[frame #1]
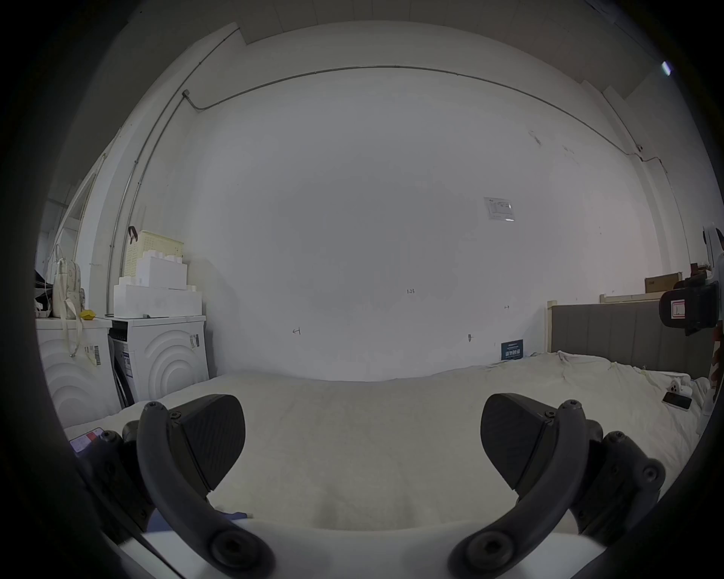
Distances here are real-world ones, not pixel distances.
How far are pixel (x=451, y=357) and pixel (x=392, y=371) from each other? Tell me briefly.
Pixel (x=451, y=357) and pixel (x=392, y=371) sit about 0.344m from each other.
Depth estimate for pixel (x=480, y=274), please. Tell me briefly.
Along the camera's viewing axis, pixel (x=480, y=274) is 1.138m out.
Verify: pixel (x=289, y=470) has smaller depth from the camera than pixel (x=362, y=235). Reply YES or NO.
YES.
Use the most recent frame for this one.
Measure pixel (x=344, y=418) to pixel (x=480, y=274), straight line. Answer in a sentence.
The direct distance between pixel (x=344, y=418) and pixel (x=480, y=274) works out to 1.049m.
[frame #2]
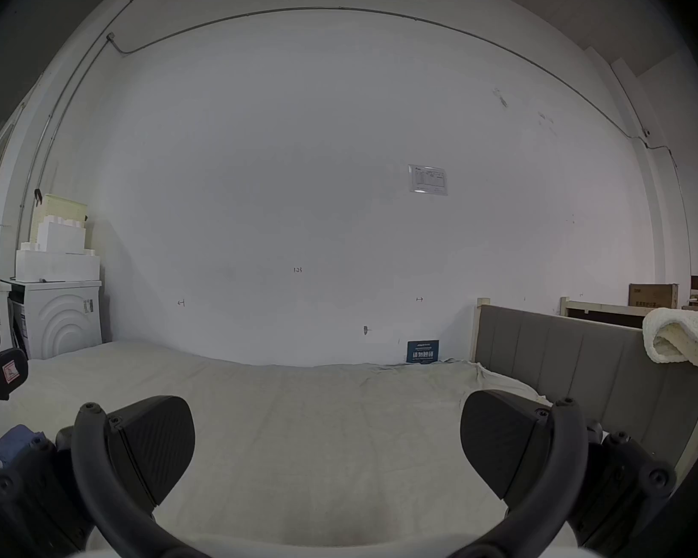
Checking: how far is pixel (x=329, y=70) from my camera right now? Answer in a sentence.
Seen from the camera, pixel (x=329, y=70) lies at a depth of 1.158m.
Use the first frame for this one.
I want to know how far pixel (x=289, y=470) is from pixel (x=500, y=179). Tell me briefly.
The distance of pixel (x=289, y=470) from pixel (x=500, y=179) is about 1.840m.
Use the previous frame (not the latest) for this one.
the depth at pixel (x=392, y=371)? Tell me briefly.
The distance between the lens and pixel (x=392, y=371) is 1.112m.
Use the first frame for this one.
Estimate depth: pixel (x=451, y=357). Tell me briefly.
The range from the camera to pixel (x=451, y=357) is 1.105m.
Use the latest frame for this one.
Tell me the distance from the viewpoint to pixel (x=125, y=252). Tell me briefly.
Pixel (x=125, y=252) sits 1.053m from the camera.
